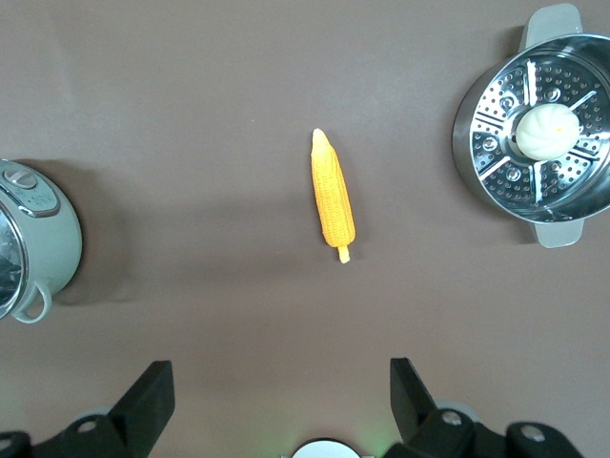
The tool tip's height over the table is 442 mm.
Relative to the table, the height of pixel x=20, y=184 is 90 mm.
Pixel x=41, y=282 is 107 mm above the table.
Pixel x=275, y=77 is 0 mm above the table.
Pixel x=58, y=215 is 60 mm above the table.
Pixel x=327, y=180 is 39 mm above the table.
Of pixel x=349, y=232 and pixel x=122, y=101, pixel x=122, y=101 is lower.
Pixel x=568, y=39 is 69 mm above the table.
